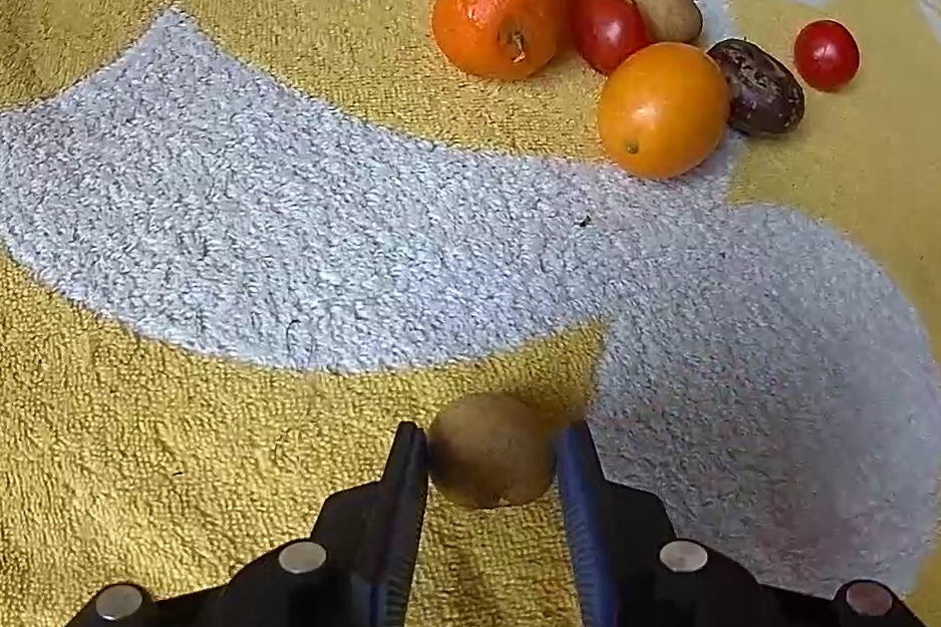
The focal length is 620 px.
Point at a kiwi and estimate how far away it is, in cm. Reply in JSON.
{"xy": [489, 442], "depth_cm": 12.2}
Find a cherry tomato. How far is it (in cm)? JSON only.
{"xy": [824, 48], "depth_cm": 21.6}
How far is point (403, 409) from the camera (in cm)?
14.2
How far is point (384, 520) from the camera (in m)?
0.090
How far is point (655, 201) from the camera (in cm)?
18.4
